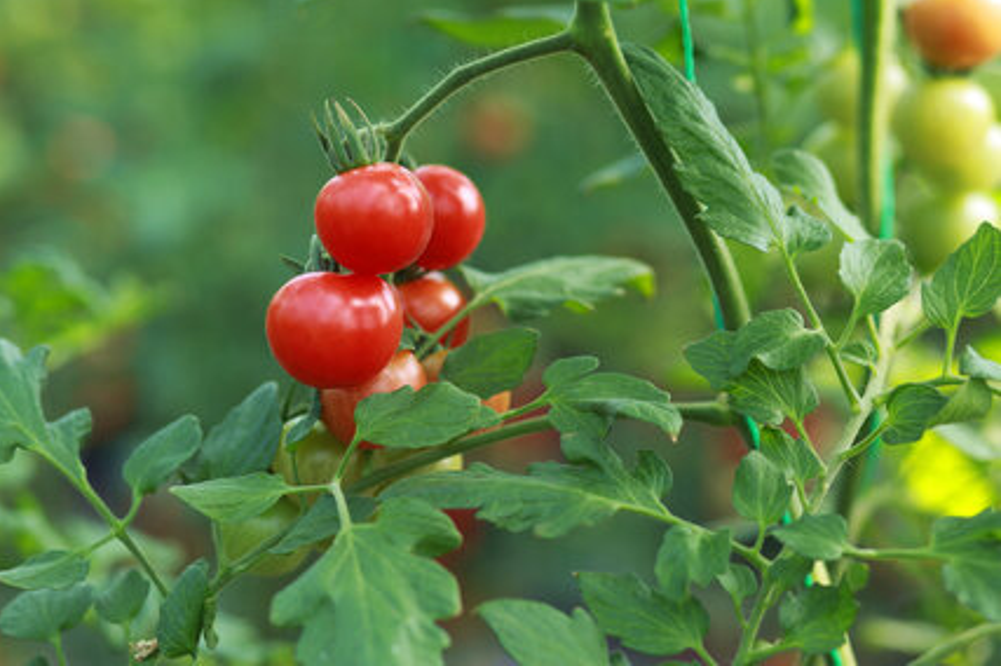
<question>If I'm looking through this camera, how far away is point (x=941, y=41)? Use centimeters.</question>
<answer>Close to 57.7 cm.</answer>
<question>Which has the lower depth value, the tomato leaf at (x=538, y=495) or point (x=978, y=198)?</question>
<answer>The tomato leaf at (x=538, y=495) is nearer the lens.</answer>
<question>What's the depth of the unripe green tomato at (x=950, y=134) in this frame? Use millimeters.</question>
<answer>Looks like 577 mm.</answer>
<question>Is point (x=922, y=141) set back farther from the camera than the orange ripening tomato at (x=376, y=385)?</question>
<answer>Yes.</answer>
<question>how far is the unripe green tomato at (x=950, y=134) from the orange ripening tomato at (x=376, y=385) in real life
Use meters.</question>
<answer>Straight line: 0.221 m.</answer>
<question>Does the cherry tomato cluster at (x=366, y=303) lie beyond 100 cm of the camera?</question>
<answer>No.</answer>
